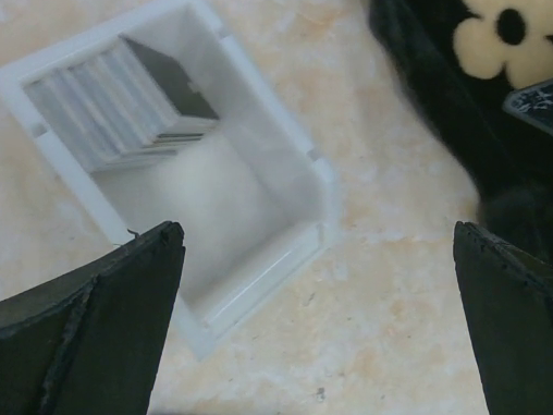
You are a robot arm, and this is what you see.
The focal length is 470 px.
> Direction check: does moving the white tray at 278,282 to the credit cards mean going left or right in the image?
left
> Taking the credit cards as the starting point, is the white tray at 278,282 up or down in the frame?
down
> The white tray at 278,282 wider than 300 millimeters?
no
